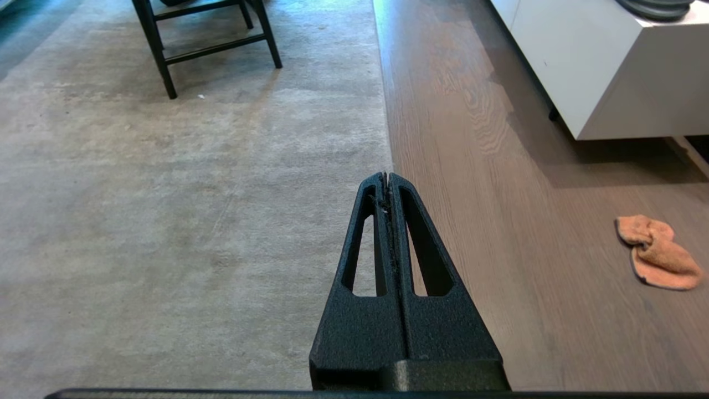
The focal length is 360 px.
(1) Please tell me whether point (54, 326) or point (258, 51) is farther from the camera.
Solution: point (258, 51)
(2) please estimate depth for point (475, 248)
Give it in centimeters.
Solution: 86 centimeters
(3) How far back from the lens is point (273, 283)? Give it in centimeters.
Solution: 83 centimeters
(4) Tell me the distance from the viewpoint to point (671, 271). Give it in centimeters.
Solution: 80 centimeters
